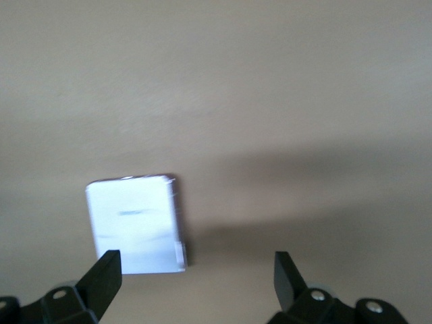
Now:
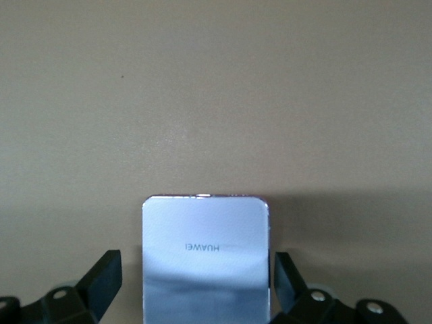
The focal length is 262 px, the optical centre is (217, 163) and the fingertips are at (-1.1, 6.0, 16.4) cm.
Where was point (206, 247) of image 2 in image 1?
[132, 212]
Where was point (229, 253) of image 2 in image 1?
[148, 215]
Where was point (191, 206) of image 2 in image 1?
[118, 186]
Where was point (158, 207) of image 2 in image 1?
[96, 189]
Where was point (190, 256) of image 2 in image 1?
[122, 220]
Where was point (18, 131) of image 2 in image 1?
out of view
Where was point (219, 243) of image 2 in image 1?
[140, 209]
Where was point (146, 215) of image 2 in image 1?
[89, 195]
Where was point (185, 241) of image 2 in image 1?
[118, 210]
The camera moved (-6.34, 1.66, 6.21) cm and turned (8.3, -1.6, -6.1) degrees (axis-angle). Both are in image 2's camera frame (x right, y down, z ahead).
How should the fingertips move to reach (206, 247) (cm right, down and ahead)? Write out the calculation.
Same point in image 1: (132, 212)
Lens distortion: small
Corrected for the turn = (132, 212) rotated by (-8.3, 1.6, 6.1) degrees = (130, 243)
Parallax in x = 130 - 206 = -76 px
Pixels from centre = 130 - 217 = -87 px
Depth = (focal length * move right - pixels from centre * move ahead) / parallax = (262 * (-6.34) - (-87) * 6.21) / (-76) = (-1661.08 - (-540.27)) / (-76) = -1120.81 / (-76) = 14.7 cm
Right of the camera = (x - centre x) * depth / focal length = (206 - 217) * 14.7 / 262 = -0.6 cm
Down from the camera = (y - centre y) * depth / focal length = (247 - 163) * 14.7 / 262 = 4.7 cm
From the fingertips = (right, down, depth) - fingertips = (-0.6, 4.7, 14.7) - (-1.1, 6.0, 16.4) = (0.5, -1.3, -1.7) cm
Between the fingers? maybe
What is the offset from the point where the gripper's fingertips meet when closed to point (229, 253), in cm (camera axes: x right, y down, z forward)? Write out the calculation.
Same point in image 1: (148, 215)
Lens distortion: small
Corrected for the turn = (148, 215) rotated by (-8.3, 1.6, 6.1) degrees = (146, 248)
Parallax in x = 146 - 229 = -83 px
Pixels from centre = 146 - 217 = -71 px
Depth = (focal length * move right - pixels from centre * move ahead) / parallax = (262 * (-6.34) - (-71) * 6.21) / (-83) = (-1661.08 - (-440.91)) / (-83) = -1220.17 / (-83) = 14.7 cm
Right of the camera = (x - centre x) * depth / focal length = (229 - 217) * 14.7 / 262 = 0.7 cm
Down from the camera = (y - centre y) * depth / focal length = (253 - 163) * 14.7 / 262 = 5.0 cm
From the fingertips = (right, down, depth) - fingertips = (0.7, 5.0, 14.7) - (-1.1, 6.0, 16.4) = (1.8, -1.0, -1.7) cm
Between the fingers? maybe
